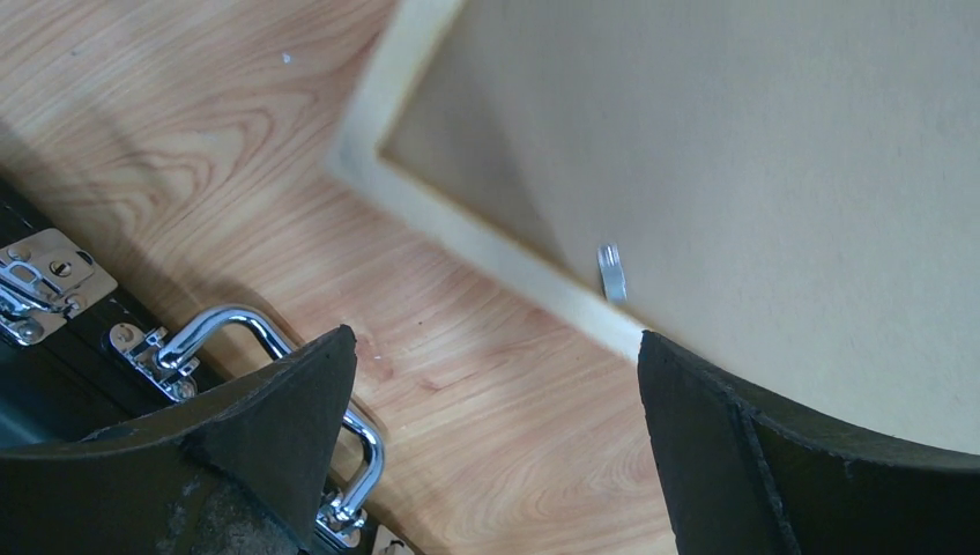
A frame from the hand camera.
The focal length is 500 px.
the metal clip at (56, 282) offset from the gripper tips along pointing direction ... 1.8 centimeters.
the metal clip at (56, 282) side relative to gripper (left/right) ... Left.
